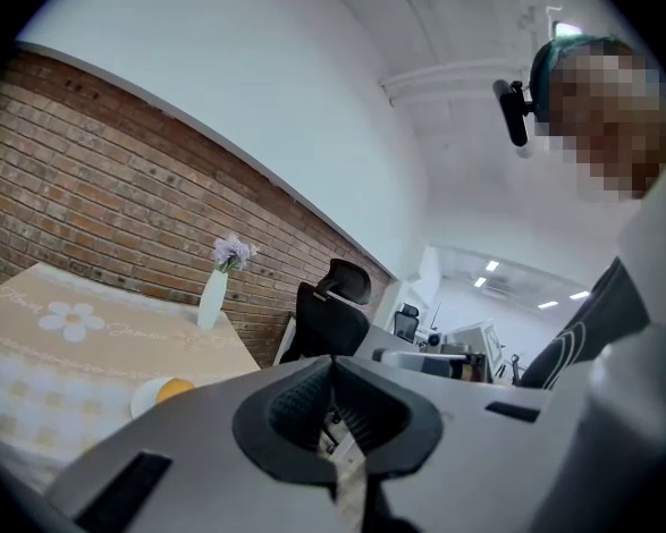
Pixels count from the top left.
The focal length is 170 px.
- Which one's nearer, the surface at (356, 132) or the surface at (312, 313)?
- the surface at (312, 313)
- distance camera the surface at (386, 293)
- 244.7 centimeters
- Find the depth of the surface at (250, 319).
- 96.7 centimeters
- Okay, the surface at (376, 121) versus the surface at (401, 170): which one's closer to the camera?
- the surface at (376, 121)
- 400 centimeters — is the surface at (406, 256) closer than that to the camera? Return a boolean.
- true
